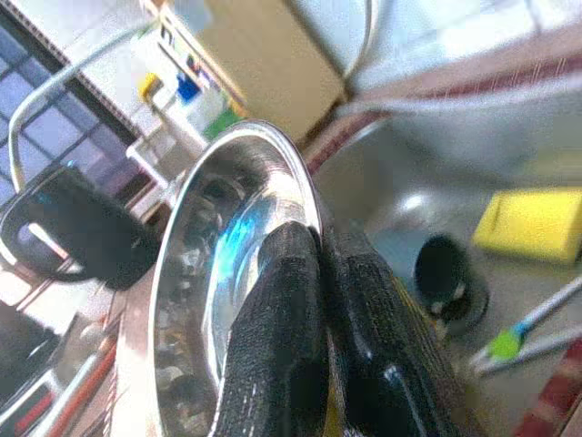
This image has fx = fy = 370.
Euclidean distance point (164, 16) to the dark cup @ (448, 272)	51 cm
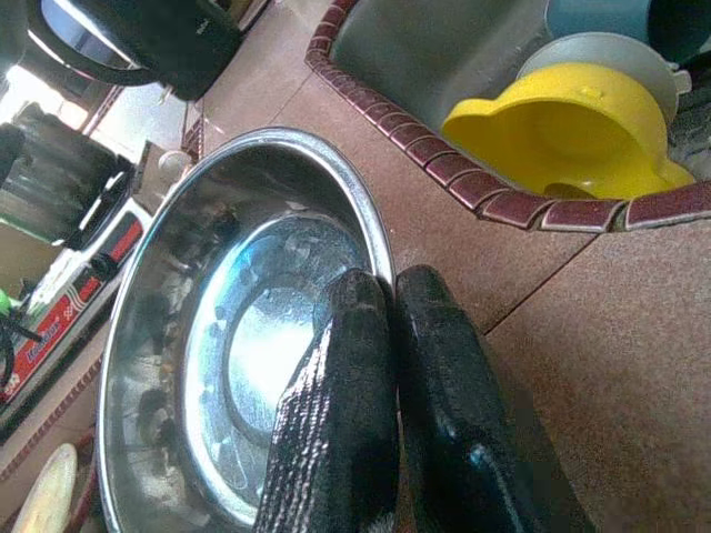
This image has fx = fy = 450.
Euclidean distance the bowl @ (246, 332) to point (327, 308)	11 cm
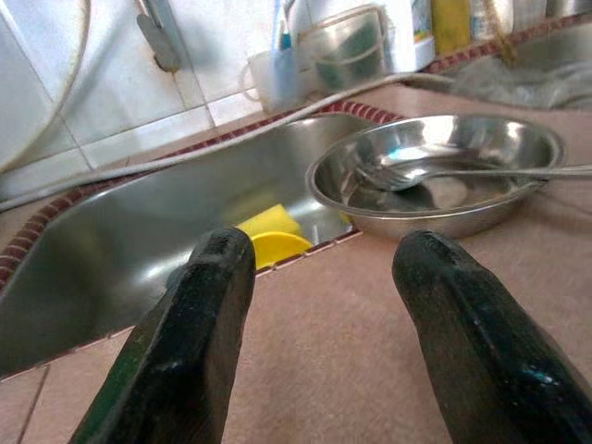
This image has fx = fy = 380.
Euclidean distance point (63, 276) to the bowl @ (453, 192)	40 cm
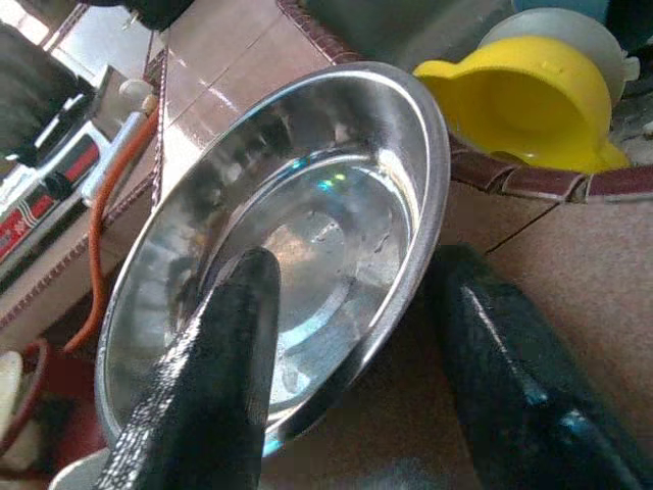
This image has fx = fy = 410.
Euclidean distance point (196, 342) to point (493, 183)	9 cm
